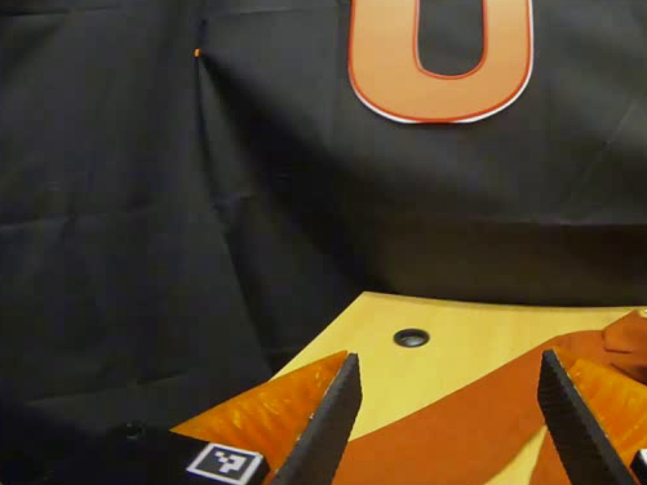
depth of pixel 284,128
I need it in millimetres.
664 mm

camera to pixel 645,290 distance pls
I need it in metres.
0.501 m

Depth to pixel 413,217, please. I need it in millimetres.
623 mm

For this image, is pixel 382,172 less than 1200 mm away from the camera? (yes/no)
yes

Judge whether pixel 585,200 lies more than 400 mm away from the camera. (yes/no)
yes

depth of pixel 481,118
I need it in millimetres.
518 mm

